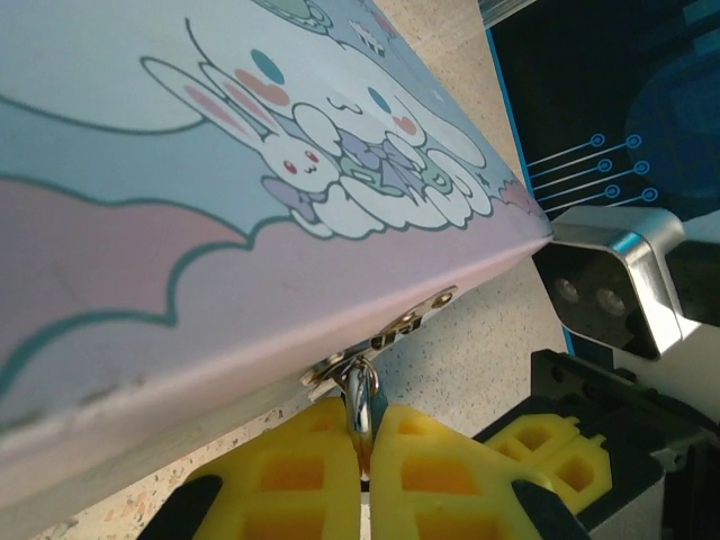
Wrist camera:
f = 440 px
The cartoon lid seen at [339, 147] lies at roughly 86mm from the camera.
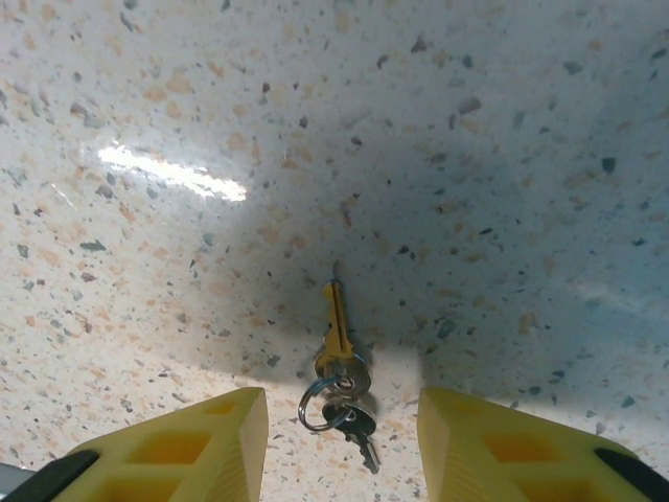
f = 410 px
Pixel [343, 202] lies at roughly 77mm from the camera.
